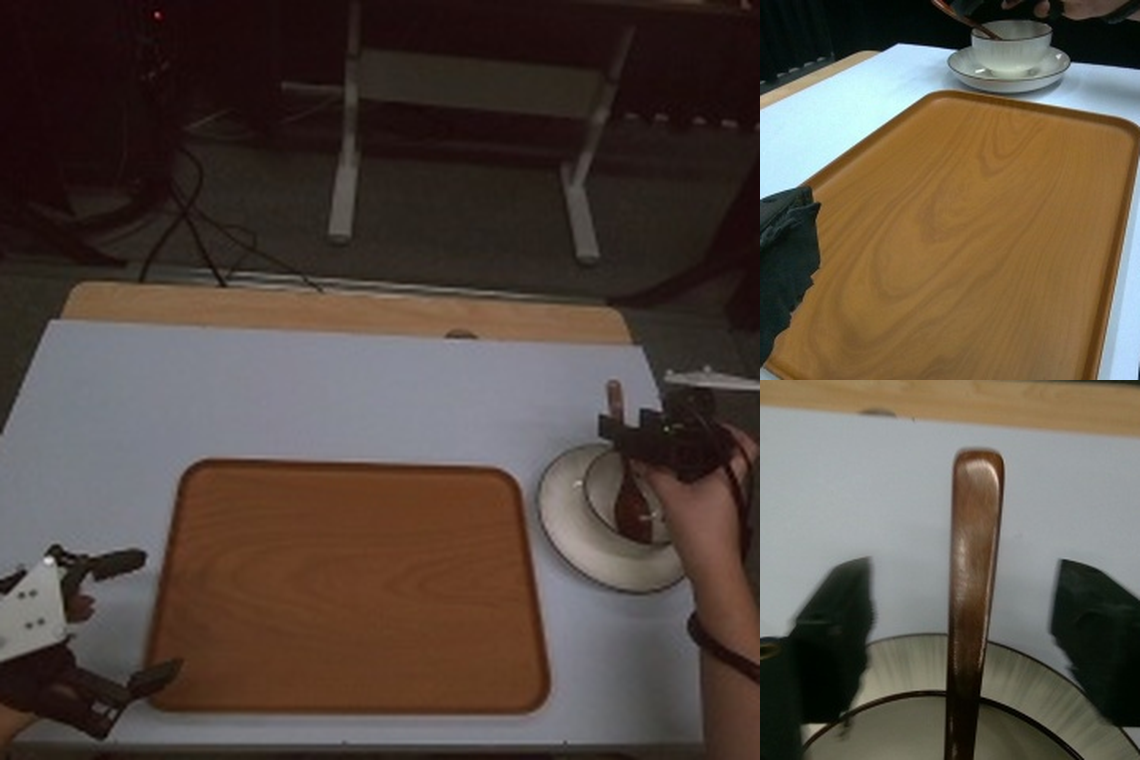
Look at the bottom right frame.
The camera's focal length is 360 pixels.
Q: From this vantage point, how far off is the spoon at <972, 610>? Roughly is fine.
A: 7cm
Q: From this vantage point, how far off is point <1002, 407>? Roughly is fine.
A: 33cm
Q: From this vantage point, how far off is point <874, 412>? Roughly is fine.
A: 34cm
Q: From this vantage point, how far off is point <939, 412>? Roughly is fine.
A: 34cm
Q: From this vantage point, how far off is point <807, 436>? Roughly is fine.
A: 30cm
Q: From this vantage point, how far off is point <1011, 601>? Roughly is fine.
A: 21cm
